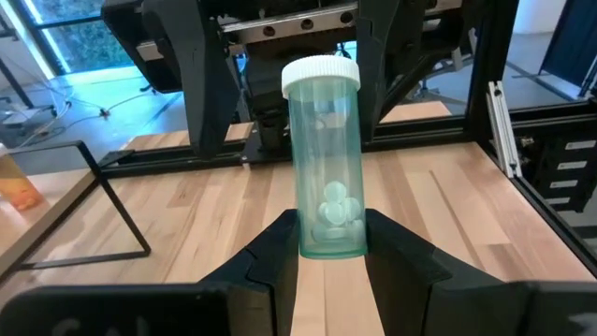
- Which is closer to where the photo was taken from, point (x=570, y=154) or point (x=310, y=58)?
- point (x=310, y=58)
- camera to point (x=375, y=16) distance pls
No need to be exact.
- 5 inches
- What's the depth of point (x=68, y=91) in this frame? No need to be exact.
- 154 inches
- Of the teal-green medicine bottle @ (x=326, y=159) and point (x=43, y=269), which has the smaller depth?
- the teal-green medicine bottle @ (x=326, y=159)
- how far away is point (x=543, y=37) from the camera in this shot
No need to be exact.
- 130 inches
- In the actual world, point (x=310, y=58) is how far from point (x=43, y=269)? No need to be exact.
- 21 inches
